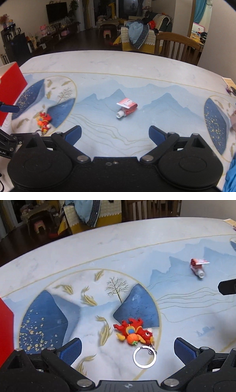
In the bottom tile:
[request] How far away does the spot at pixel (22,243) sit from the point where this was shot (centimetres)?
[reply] That's 236 cm.
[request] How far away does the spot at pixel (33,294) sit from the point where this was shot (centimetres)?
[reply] That's 28 cm.
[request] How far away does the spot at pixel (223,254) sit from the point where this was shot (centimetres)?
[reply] That's 33 cm.
